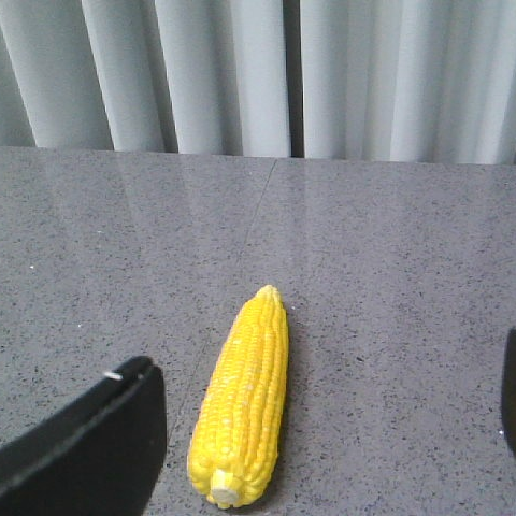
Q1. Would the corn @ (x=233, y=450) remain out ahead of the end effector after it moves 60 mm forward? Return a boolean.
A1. True

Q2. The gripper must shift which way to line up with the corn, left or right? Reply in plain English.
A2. The corn? left.

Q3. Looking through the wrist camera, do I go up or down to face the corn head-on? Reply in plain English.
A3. Down, in the camera frame.

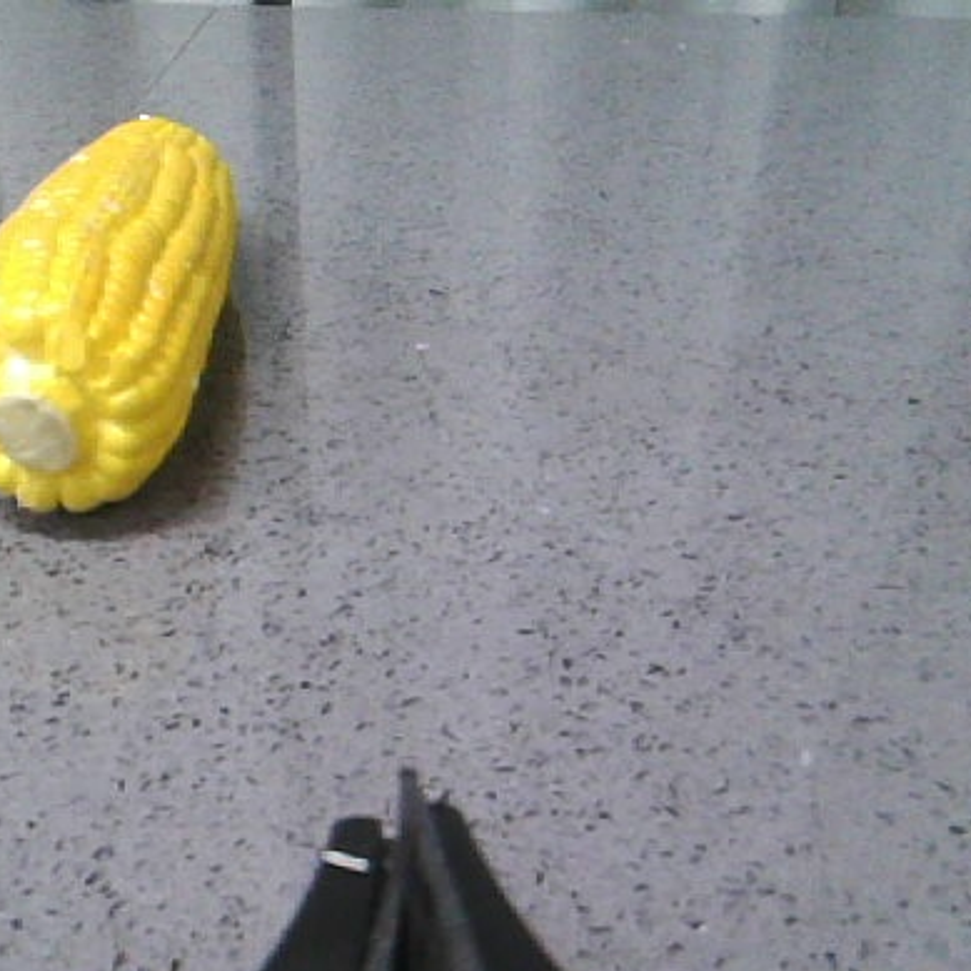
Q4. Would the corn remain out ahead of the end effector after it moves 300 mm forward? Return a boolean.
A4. False

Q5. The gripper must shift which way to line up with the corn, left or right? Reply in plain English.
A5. The corn? left.

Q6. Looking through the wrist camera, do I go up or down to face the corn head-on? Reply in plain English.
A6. Up, in the camera frame.

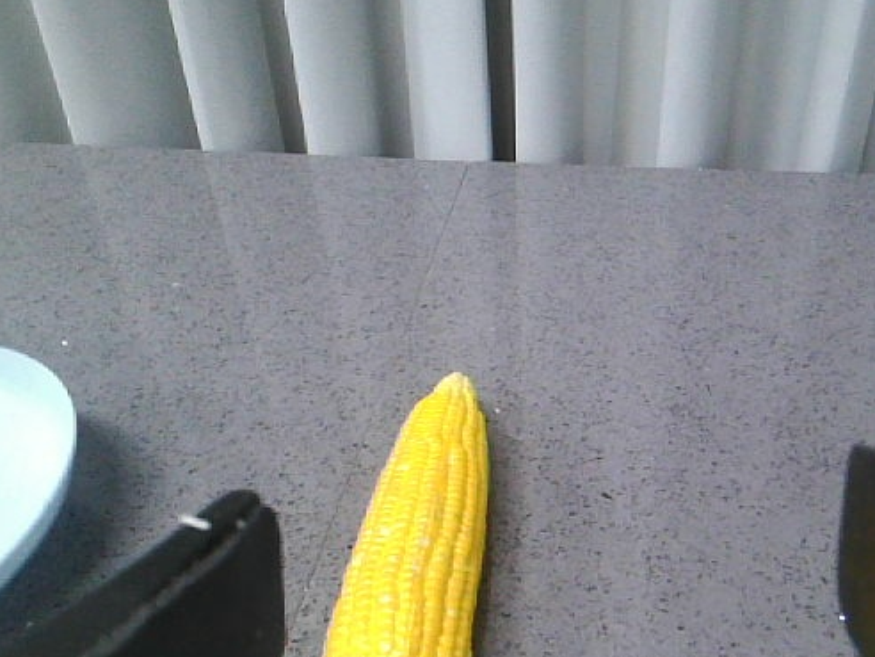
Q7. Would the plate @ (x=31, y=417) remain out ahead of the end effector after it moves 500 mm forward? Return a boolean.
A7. False

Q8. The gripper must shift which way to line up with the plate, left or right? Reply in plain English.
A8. The plate? left.

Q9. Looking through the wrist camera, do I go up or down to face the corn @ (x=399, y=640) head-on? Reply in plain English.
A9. Down, in the camera frame.

